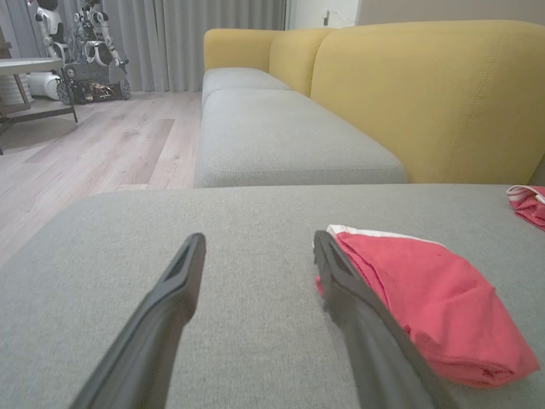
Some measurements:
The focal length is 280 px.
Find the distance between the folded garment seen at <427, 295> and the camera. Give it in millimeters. 241 mm
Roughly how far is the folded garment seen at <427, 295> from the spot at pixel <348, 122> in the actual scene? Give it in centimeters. 102.8 cm
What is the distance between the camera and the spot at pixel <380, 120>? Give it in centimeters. 94.8 cm
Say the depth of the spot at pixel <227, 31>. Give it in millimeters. 2612 mm
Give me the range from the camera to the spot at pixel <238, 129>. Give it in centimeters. 83.9 cm
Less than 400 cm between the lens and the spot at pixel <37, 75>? yes
